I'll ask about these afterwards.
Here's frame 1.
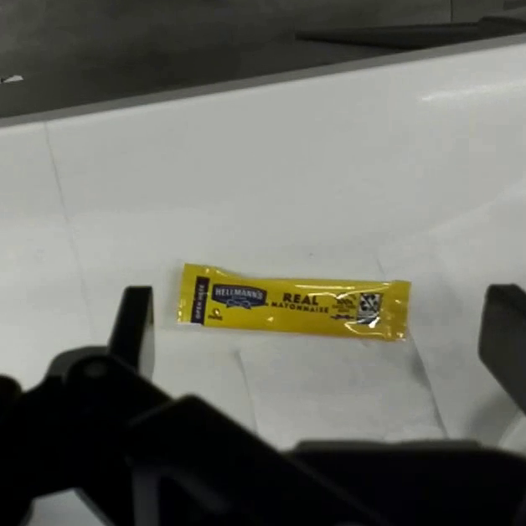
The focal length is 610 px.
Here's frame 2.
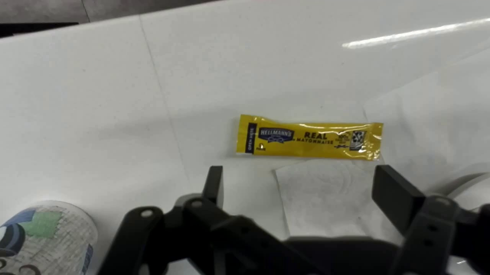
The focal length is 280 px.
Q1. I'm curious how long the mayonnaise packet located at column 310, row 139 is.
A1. about 109 millimetres

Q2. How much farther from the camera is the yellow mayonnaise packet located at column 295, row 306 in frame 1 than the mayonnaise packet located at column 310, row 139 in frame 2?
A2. 84 millimetres

